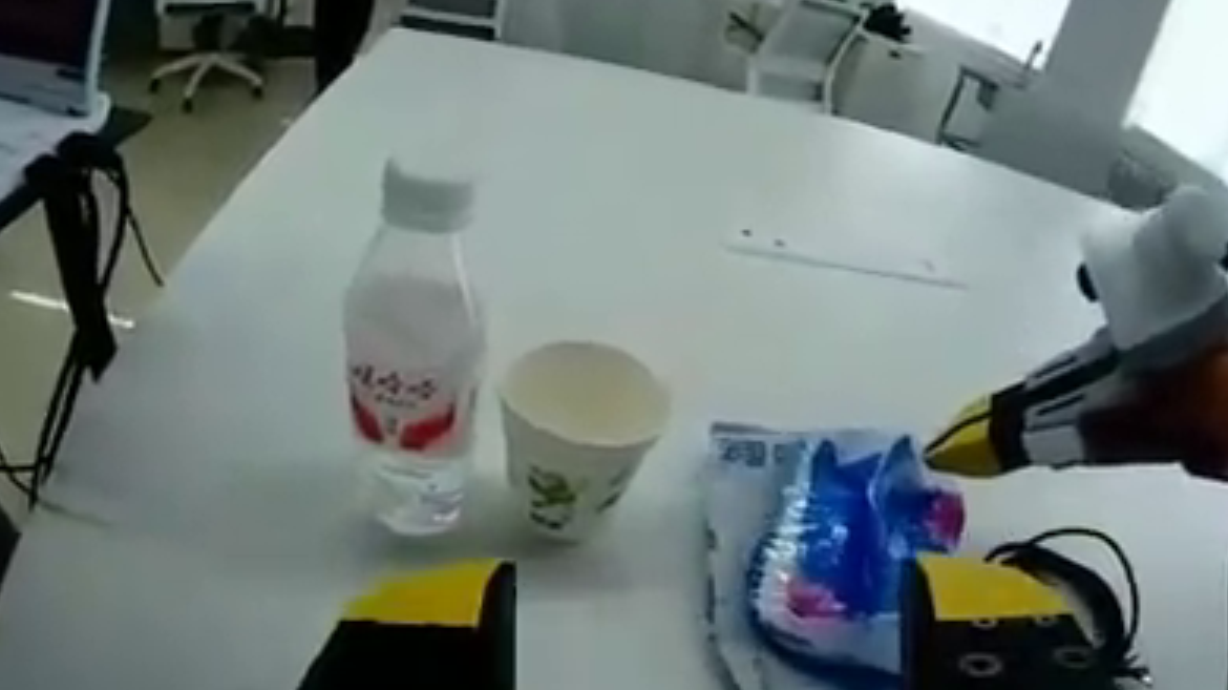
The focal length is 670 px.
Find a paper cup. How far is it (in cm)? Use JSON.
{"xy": [580, 404], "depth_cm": 29.8}
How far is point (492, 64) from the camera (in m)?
0.93
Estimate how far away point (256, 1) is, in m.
2.12
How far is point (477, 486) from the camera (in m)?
0.31
